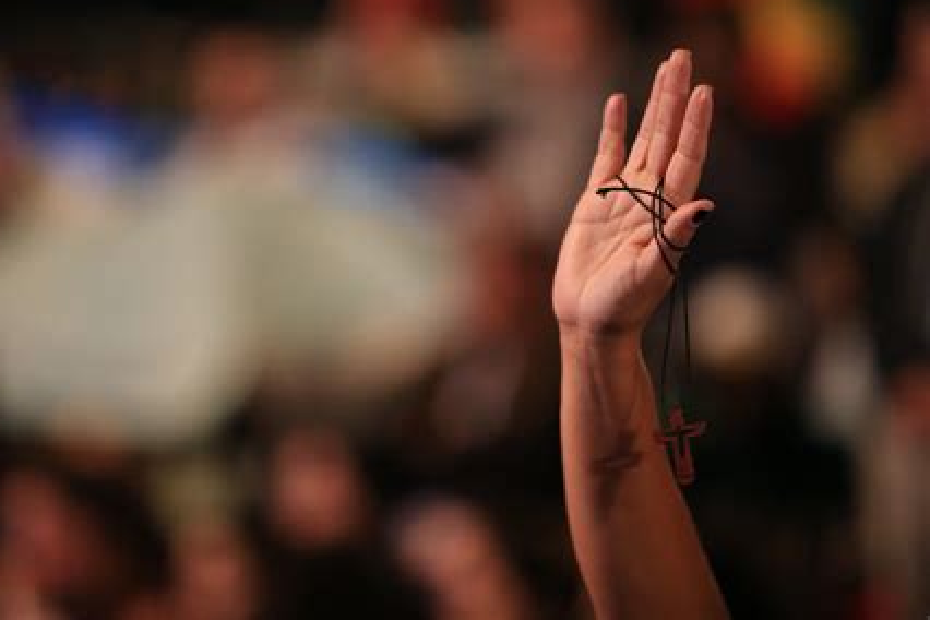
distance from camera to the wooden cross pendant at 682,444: 148 cm.
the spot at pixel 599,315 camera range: 146 cm.
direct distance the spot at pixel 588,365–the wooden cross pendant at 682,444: 8 cm.
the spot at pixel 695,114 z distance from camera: 146 cm.
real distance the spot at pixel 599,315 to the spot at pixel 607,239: 6 cm.
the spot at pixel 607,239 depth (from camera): 149 cm.
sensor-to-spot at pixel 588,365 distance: 147 cm.
